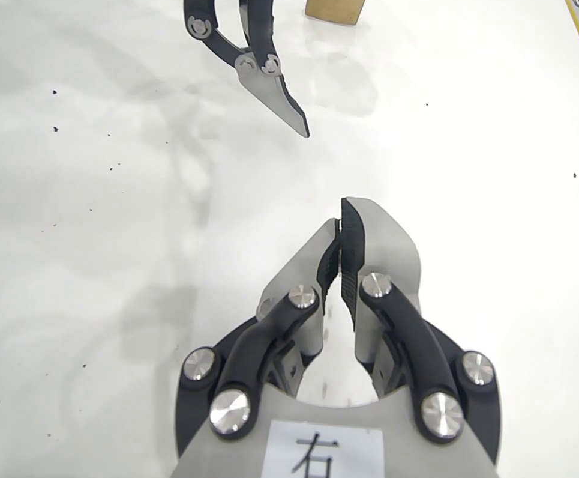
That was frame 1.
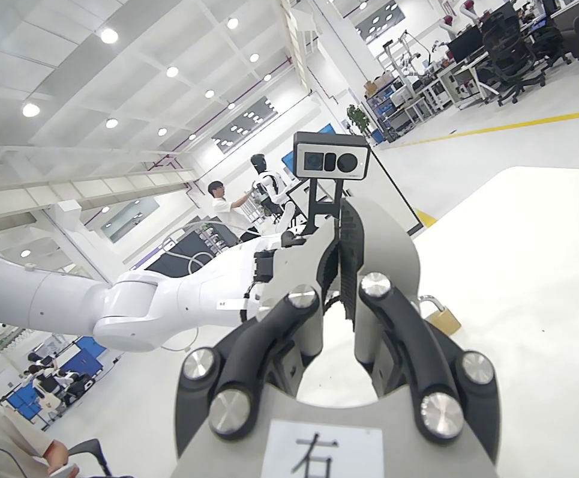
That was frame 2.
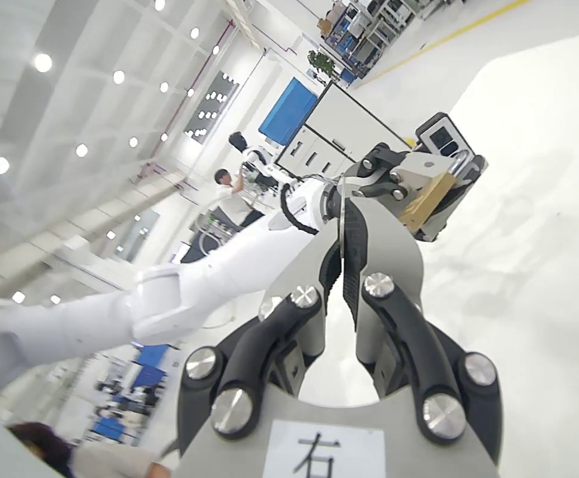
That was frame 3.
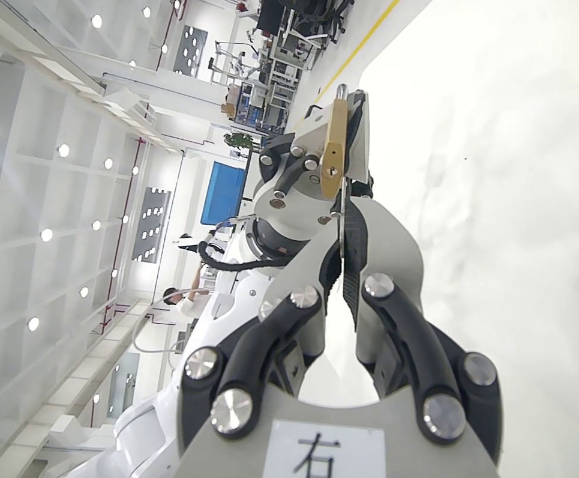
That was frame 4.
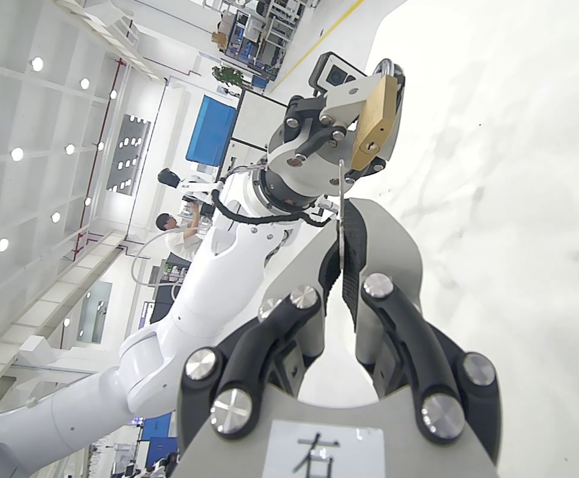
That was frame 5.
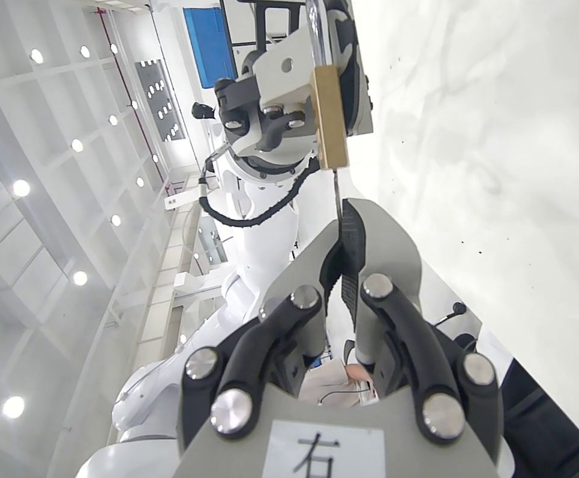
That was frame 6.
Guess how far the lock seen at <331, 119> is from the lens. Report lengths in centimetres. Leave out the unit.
11.5
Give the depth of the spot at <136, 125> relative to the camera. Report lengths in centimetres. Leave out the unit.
696.0
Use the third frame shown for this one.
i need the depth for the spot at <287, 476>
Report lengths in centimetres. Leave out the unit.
6.3
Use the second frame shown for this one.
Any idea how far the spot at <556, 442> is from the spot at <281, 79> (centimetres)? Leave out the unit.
728.6
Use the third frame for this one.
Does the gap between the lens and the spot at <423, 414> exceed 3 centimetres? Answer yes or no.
Yes.
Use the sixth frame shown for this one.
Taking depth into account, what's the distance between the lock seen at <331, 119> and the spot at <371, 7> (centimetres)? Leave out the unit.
37.8
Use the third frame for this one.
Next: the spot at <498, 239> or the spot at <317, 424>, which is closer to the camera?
spot at <317, 424>
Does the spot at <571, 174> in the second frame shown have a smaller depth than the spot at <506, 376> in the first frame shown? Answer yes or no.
No.
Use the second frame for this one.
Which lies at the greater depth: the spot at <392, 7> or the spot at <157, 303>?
spot at <392, 7>
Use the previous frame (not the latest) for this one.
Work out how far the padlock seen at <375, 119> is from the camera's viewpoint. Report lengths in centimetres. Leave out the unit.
18.4
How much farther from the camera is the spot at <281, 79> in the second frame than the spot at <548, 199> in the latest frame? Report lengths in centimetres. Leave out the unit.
617.3
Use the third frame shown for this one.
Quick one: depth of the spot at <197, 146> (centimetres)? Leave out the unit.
703.1
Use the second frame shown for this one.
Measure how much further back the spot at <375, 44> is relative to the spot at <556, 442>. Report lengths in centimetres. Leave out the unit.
555.9
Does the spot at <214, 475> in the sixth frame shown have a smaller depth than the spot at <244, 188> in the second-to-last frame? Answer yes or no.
Yes.
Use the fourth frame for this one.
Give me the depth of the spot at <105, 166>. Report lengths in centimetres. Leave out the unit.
606.4
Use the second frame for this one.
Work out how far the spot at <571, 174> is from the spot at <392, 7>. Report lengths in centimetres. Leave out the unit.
746.3
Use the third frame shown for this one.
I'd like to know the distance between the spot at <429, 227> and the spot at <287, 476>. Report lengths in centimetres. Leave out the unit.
19.1
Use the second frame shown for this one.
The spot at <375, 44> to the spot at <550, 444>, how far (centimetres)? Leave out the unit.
733.2
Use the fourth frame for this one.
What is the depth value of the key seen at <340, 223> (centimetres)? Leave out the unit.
13.2
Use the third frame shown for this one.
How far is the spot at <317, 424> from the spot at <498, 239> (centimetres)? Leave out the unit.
32.9
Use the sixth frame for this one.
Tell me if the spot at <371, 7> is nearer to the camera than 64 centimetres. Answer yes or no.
Yes.
